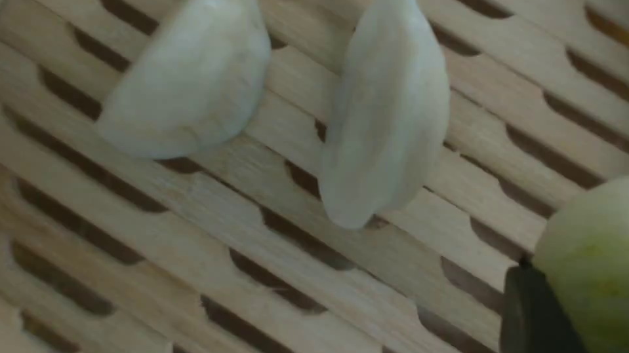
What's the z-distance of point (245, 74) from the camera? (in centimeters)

Roughly 16.9 cm

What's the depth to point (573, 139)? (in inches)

Roughly 6.5 in

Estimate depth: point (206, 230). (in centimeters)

Roughly 17.2 cm

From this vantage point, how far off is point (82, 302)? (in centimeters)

Roughly 17.4 cm

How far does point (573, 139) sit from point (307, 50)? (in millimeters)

Roughly 81 mm

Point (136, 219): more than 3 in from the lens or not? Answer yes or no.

Yes

